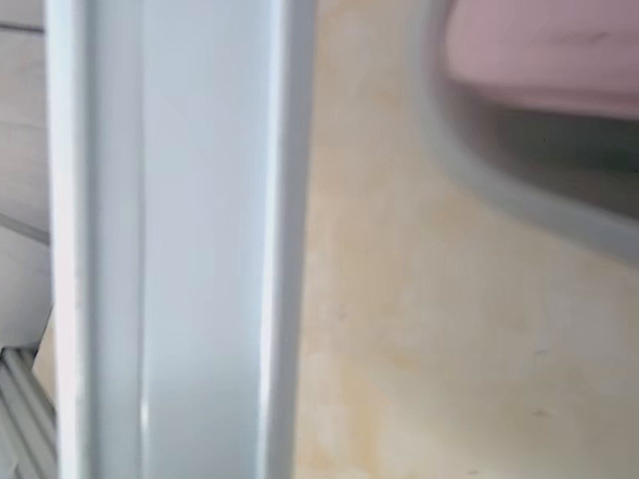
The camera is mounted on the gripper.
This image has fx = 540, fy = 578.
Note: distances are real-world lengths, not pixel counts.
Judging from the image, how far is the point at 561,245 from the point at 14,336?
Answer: Approx. 537 mm.
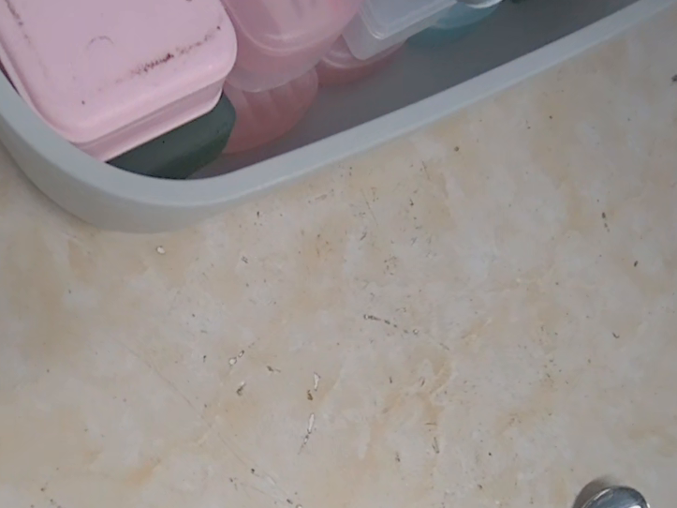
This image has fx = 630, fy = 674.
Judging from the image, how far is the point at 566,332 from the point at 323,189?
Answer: Approx. 175 mm.
